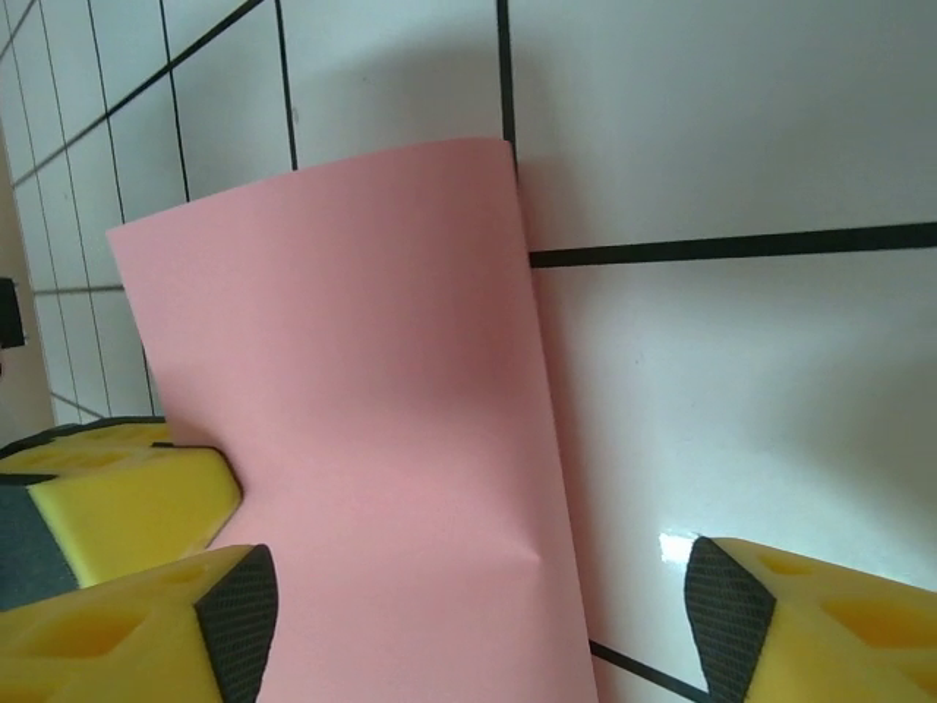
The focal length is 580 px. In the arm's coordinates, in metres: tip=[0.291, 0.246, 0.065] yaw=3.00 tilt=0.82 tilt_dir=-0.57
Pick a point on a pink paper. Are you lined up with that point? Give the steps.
Pink paper: pixel (337, 314)
Going straight down, the gripper lands at: (645, 480)
Offset right in the picture ≈ -0.047 m
Offset up in the picture ≈ 0.040 m
Picture right, in the arm's axes = (cos(yaw), sin(yaw)) = (cos(3.00), sin(3.00)) = (-0.990, 0.141)
Picture up, in the arm's axes = (-sin(yaw), cos(yaw)) = (-0.141, -0.990)
Move = offset right × picture right + offset up × picture up = -0.047 × (-0.990, 0.141) + 0.040 × (-0.141, -0.990) = (0.041, -0.046) m
New position = tip + move = (0.291, 0.246) + (0.041, -0.046) = (0.332, 0.200) m
Distance to move = √(0.041² + (-0.046)²) = 0.062 m
Lined up (within 0.02 m)? 0.062 ≥ 0.02, so no
